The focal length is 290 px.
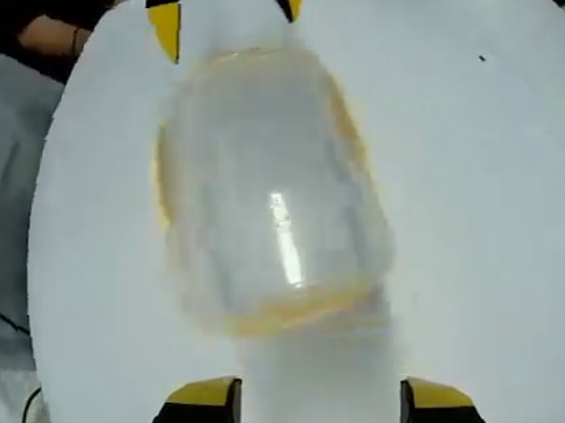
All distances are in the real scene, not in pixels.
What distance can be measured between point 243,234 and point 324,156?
88 mm

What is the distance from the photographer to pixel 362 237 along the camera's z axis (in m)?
0.199

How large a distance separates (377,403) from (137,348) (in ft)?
0.606

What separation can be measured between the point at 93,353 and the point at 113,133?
0.739 ft

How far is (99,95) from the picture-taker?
31.6 cm

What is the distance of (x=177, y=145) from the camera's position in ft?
0.830

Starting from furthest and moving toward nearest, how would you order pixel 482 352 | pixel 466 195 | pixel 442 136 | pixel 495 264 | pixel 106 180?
pixel 106 180 > pixel 442 136 > pixel 466 195 > pixel 495 264 > pixel 482 352

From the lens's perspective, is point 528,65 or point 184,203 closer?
point 184,203

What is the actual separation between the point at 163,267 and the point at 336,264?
0.433 feet

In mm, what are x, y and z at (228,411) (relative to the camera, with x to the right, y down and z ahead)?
(-19, 60, 73)

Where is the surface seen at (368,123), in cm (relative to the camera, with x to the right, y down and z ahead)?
(7.1, -7.7, 23.5)

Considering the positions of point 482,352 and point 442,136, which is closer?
point 482,352

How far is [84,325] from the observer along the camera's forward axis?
0.666ft

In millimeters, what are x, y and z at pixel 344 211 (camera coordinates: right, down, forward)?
(45, 0, 208)

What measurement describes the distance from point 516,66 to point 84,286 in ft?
1.820

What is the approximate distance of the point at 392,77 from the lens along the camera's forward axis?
0.254 m

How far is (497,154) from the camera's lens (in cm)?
21.1

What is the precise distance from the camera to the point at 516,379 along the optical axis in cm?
14.0

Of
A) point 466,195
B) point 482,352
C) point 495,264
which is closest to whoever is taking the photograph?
point 482,352

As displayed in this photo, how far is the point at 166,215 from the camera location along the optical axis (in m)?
0.228

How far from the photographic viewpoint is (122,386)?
180 millimetres

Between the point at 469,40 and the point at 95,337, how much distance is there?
534 millimetres
